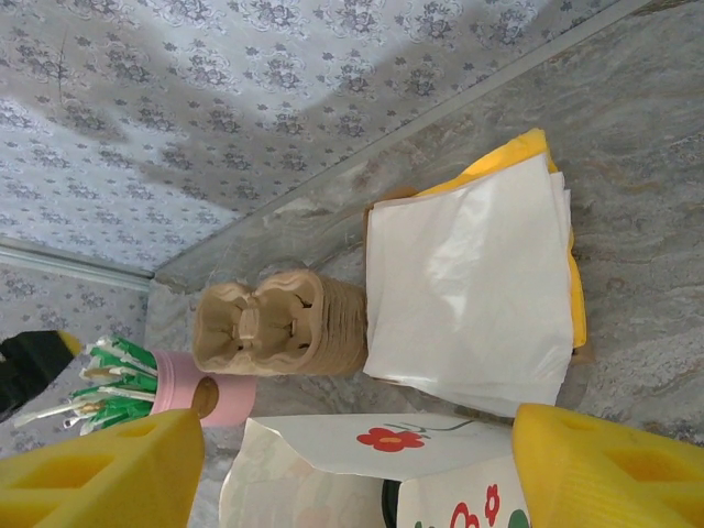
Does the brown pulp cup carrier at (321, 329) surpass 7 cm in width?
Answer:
Yes.
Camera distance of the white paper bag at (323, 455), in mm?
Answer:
Around 219 mm.
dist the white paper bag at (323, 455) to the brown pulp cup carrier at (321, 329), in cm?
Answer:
Around 20.5 cm.
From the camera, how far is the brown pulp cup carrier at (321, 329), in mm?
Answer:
Around 420 mm.
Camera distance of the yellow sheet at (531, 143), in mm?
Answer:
Around 381 mm.
